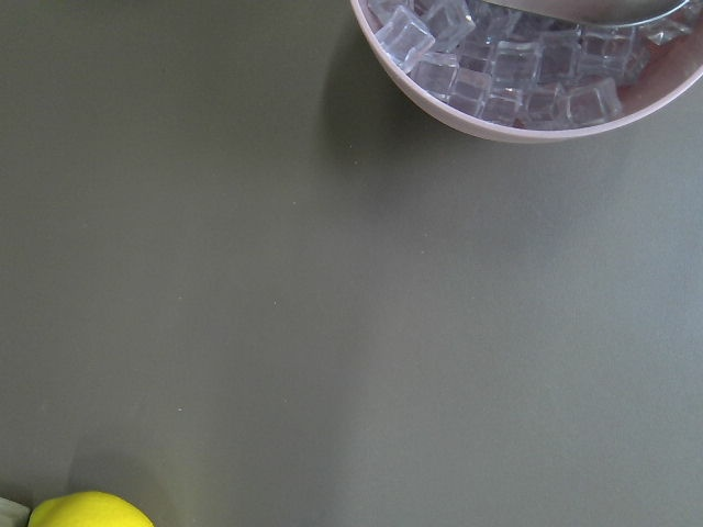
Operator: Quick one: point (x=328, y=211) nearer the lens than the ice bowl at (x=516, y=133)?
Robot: no
